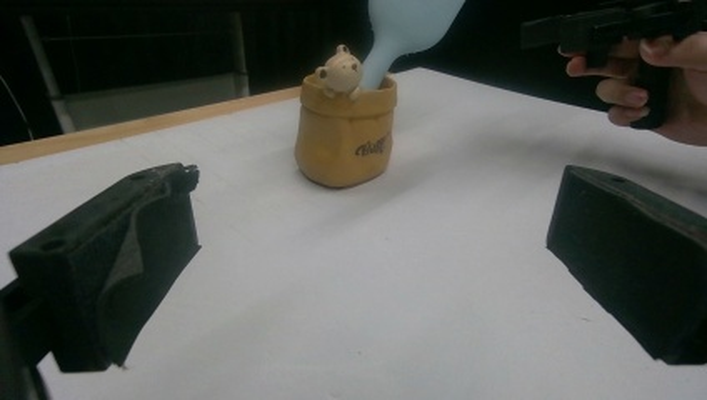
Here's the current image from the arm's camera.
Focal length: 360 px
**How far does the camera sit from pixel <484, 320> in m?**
Approx. 0.186 m

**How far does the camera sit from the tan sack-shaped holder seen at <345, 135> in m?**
Approx. 0.266 m

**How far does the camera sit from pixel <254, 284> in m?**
Approx. 0.198 m

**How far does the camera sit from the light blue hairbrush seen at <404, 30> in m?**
Approx. 0.282 m

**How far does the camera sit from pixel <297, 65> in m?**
Approx. 2.125 m

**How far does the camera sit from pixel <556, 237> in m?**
Approx. 0.088 m

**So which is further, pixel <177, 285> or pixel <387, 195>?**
Pixel <387, 195>

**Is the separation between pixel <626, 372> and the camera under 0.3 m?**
Yes

